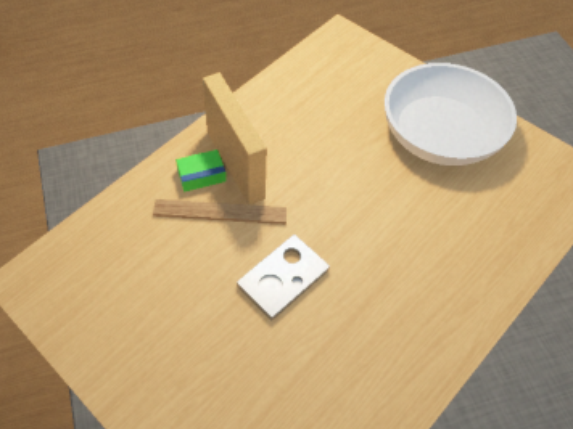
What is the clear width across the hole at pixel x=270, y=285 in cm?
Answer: 2.6
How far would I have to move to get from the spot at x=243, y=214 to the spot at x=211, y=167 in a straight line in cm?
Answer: 6.6
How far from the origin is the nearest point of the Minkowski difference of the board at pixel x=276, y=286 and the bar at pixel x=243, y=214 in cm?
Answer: 2.0
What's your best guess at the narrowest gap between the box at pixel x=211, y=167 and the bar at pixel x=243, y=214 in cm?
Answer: 1.5
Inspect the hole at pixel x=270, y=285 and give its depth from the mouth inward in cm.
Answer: 0.5
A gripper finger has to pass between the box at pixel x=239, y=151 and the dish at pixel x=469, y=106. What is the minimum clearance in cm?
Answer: 16.5
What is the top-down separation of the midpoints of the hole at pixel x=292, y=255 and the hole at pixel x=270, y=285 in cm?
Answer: 4.2
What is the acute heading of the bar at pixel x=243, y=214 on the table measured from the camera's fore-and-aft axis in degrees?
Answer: 88
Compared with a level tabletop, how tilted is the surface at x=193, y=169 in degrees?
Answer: 2
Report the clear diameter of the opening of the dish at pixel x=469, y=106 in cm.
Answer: 14.0
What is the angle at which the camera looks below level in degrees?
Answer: 57
